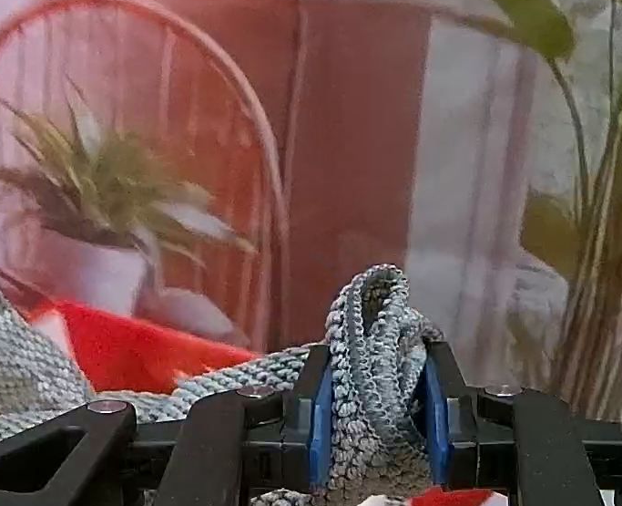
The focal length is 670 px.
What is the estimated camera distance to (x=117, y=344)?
15.47 inches

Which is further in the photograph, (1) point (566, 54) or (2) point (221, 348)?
(1) point (566, 54)

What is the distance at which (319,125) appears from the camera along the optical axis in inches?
21.97

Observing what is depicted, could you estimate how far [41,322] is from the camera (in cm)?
38.8

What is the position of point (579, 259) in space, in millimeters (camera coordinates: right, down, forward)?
(214, 7, 515)

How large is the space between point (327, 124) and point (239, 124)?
81mm

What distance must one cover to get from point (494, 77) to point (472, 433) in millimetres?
451

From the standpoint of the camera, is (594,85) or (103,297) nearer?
(594,85)

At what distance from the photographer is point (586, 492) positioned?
0.223 feet

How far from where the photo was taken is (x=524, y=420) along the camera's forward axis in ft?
0.284

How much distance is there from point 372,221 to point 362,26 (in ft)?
0.529

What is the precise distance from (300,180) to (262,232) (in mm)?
63

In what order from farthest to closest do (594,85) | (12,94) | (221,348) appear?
(12,94) > (594,85) > (221,348)

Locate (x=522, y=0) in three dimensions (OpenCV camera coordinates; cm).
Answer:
(15.7, -19.0, 47.0)

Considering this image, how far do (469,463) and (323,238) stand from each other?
19.86 inches

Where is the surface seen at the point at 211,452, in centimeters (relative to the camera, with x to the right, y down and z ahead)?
(-1.2, 2.4, 8.0)

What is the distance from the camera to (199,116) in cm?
59.3

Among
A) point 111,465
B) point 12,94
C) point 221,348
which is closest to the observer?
point 111,465

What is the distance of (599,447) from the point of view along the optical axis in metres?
0.082

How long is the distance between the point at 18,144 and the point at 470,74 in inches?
18.67

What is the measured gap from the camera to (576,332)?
0.535 meters

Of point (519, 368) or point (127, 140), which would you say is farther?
point (127, 140)

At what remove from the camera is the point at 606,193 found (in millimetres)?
490
